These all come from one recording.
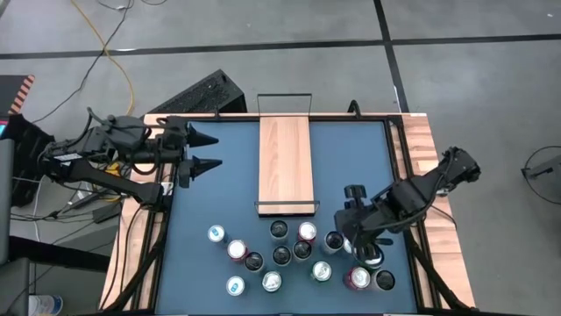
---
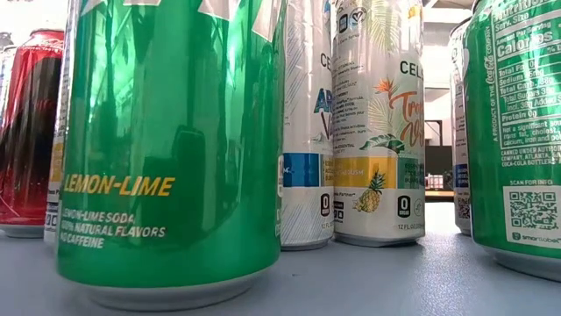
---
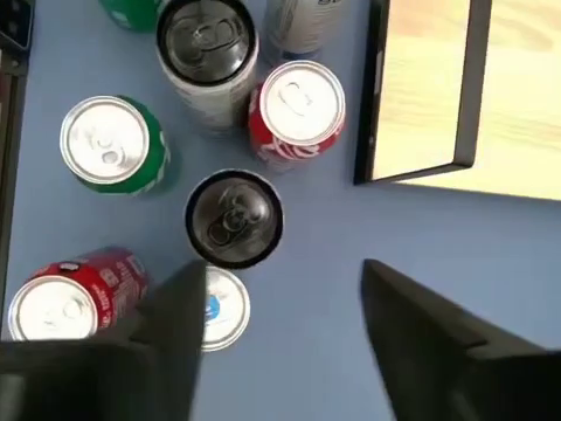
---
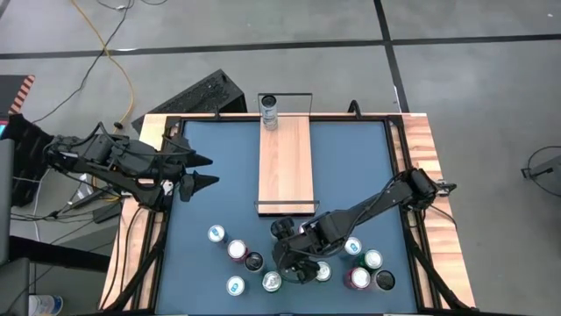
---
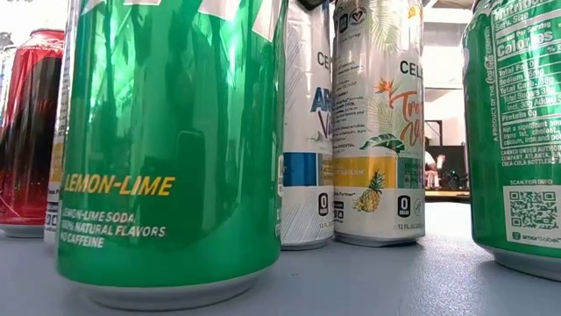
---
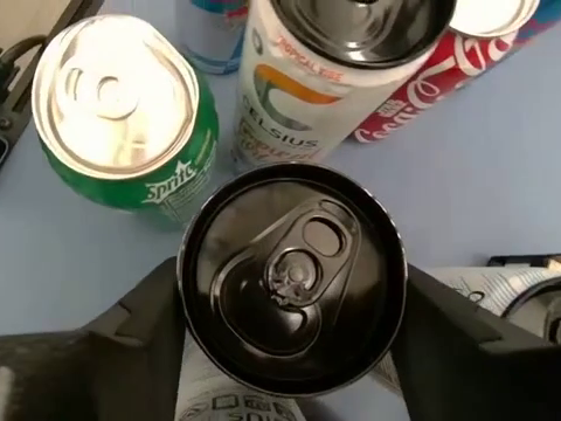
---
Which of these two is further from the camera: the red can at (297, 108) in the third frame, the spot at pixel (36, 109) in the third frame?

The spot at pixel (36, 109) in the third frame.

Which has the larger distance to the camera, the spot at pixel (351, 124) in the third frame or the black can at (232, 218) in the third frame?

The spot at pixel (351, 124) in the third frame.

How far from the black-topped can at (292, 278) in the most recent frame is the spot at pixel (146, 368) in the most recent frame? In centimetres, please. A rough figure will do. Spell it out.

Four centimetres.

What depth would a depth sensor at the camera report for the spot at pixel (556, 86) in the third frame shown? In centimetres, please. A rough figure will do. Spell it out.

Thirty-four centimetres.

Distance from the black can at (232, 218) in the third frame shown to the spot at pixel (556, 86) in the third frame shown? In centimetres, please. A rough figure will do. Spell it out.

Thirty-two centimetres.

